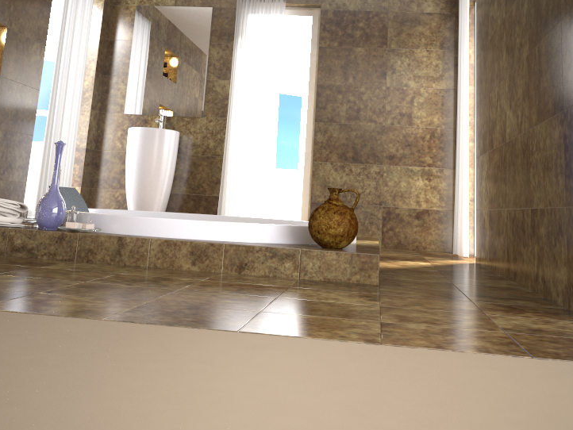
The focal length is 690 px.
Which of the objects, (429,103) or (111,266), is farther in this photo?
(429,103)

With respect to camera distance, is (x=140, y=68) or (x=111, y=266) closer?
(x=111, y=266)

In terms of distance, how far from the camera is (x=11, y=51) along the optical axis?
4830mm

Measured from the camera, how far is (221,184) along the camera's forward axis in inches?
248

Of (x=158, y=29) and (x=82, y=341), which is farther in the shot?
(x=158, y=29)

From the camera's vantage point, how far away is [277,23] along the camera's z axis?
6.28m

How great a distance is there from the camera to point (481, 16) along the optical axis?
4632 mm

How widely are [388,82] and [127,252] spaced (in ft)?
12.1

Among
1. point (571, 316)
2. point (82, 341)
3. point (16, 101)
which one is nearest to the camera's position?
point (82, 341)

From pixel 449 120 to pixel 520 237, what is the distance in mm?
2874

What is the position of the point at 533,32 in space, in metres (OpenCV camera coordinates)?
(1.13, -0.82, 3.03)

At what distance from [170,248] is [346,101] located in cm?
347

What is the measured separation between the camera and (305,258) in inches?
120

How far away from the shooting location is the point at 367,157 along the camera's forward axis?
619cm

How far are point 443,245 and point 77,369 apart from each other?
5.14 metres

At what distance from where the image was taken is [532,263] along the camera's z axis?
3149 millimetres

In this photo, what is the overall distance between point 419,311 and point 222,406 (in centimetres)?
127

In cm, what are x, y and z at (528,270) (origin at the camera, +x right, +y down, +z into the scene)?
(109, 24, 322)

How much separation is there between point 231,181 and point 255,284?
11.9ft

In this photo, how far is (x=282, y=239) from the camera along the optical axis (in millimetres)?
3377

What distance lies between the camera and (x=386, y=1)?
6.16 meters

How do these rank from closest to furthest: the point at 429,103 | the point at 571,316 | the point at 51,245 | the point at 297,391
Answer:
the point at 297,391 → the point at 571,316 → the point at 51,245 → the point at 429,103

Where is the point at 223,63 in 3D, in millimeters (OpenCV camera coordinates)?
(-600, -1407, 6358)
